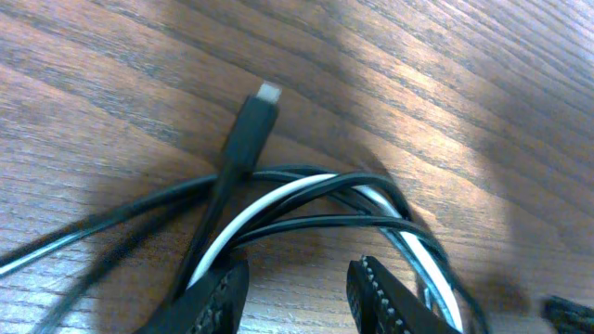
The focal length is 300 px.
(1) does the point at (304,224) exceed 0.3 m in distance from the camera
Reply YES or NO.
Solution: NO
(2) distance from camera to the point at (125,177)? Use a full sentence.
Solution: As far as I can tell, the point at (125,177) is 0.090 m from the camera.
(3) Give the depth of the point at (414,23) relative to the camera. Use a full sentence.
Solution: The photo places the point at (414,23) at a depth of 0.126 m.
